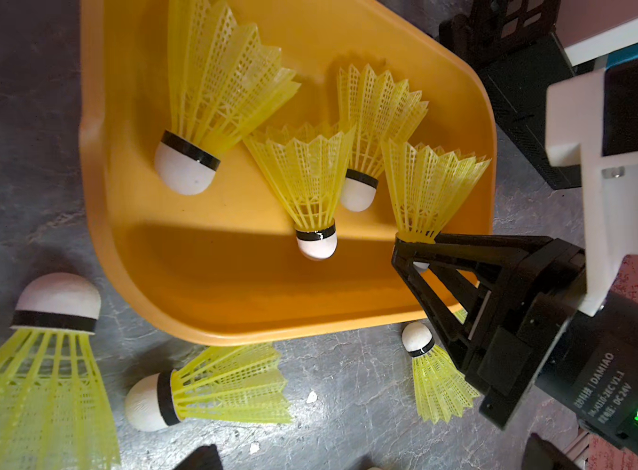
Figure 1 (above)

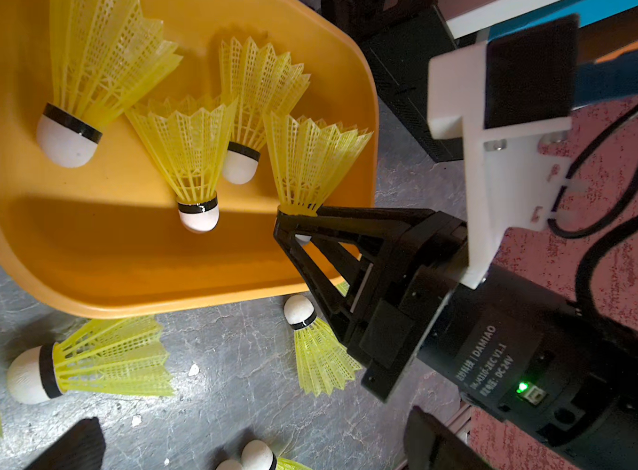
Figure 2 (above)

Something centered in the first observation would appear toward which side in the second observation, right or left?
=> left
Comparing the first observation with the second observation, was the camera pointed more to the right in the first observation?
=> no
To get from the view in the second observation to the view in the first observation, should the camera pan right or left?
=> left
